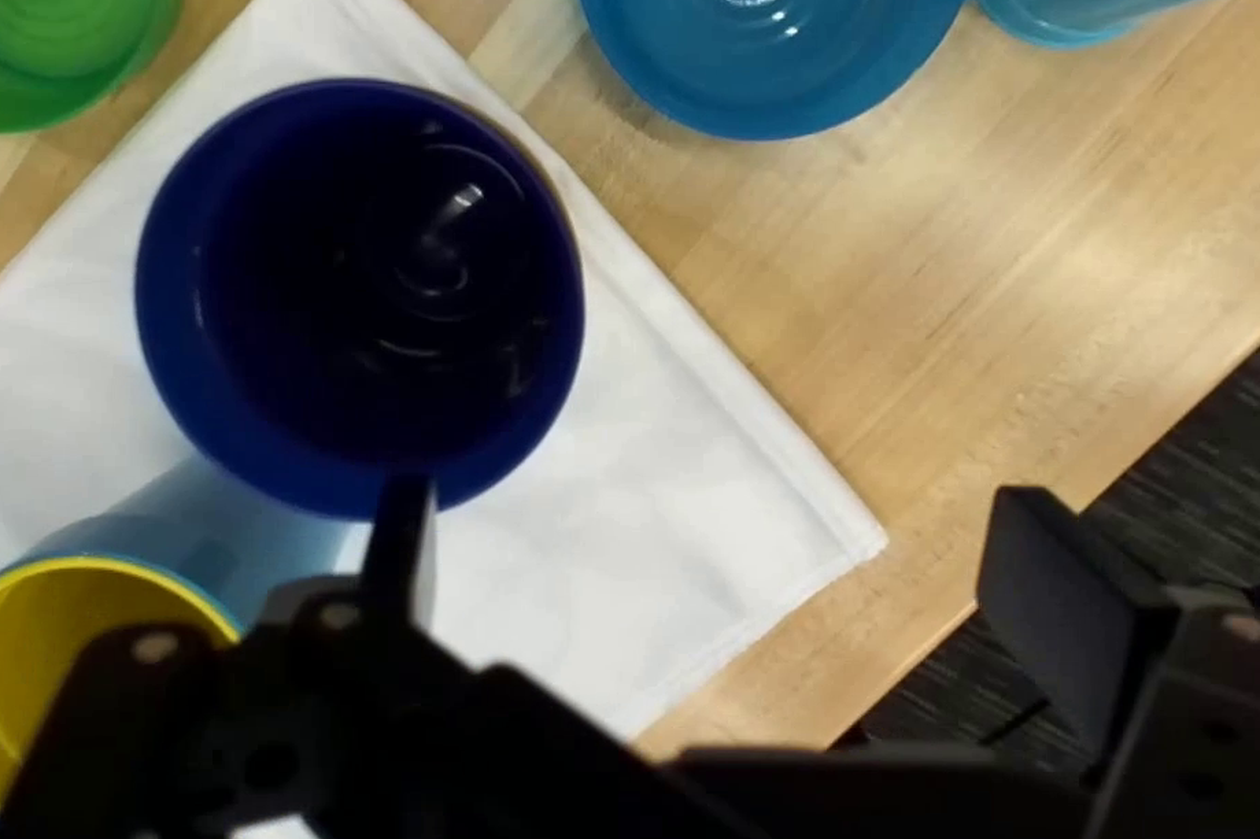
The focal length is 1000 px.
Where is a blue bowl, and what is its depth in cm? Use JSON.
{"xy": [771, 17], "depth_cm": 34.5}
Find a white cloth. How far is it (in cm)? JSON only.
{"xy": [673, 521], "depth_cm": 39.5}
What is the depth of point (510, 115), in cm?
35.6
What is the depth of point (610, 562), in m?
0.402
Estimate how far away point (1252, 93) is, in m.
0.344
